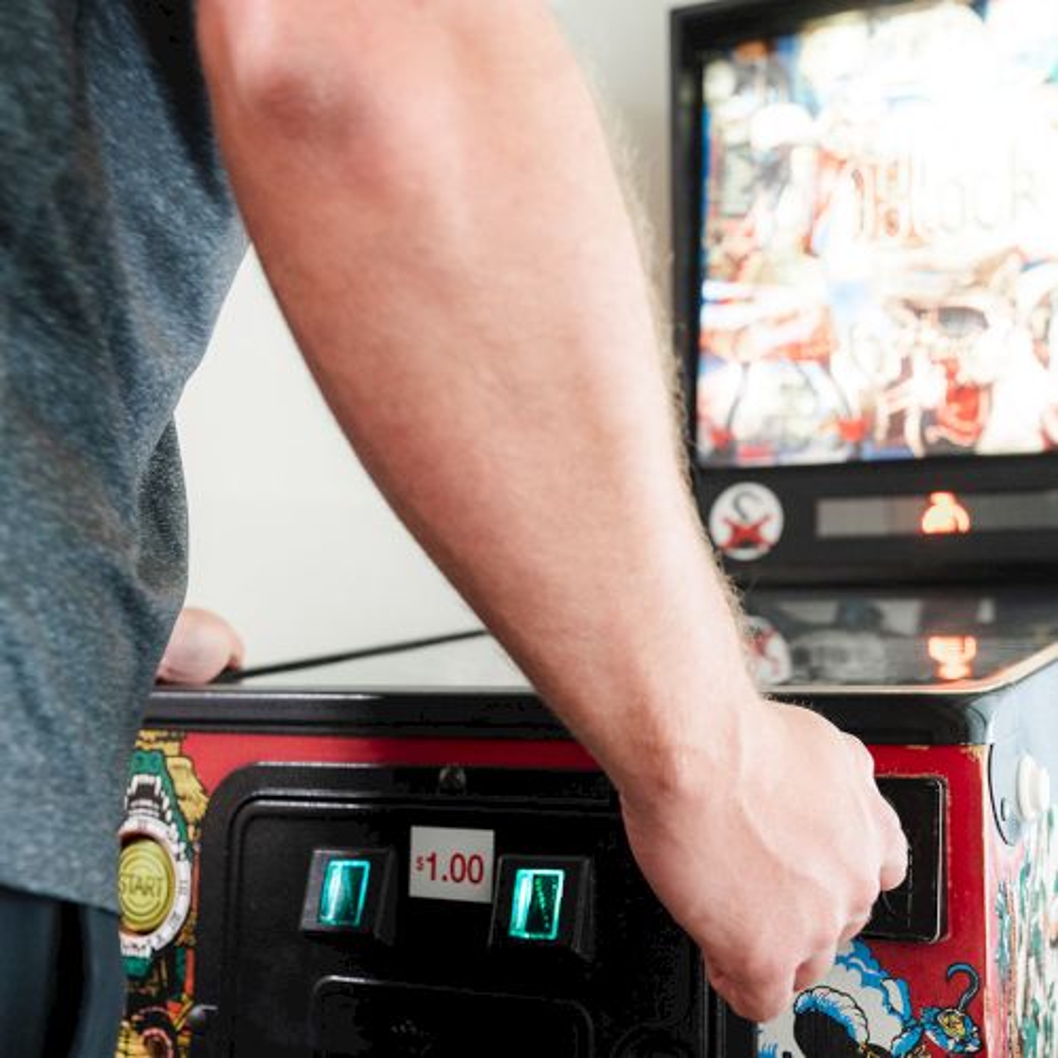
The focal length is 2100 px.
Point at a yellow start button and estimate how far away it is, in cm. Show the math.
Location: (144, 885)
Opposite edges: (144, 932), (147, 838)
Size in pixels = √((147 − 144)² + (932 − 838)²) = 94 px
Physical size ≈ 6.2 cm
Distance = focal length × physical size / size in pixels = 2100 × 6.2 / 94 = 138.5 cm
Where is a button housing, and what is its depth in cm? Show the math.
Location: (544, 904)
Opposite edges: (494, 902), (593, 908)
Size in pixels = √((593 − 494)² + (908 − 902)²) = 99 px
Physical size ≈ 6.0 cm
Distance = focal length × physical size / size in pixels = 2100 × 6.0 / 99 = 127.3 cm
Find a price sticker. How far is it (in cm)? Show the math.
Location: (451, 864)
Opposite edges: (411, 858), (491, 870)
Size in pixels = √((491 − 411)² + (870 − 858)²) = 81 px
Physical size ≈ 5.0 cm
Distance = focal length × physical size / size in pixels = 2100 × 5.0 / 81 = 129.6 cm
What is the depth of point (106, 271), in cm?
99.3
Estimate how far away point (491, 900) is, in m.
1.280
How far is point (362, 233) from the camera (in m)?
0.952
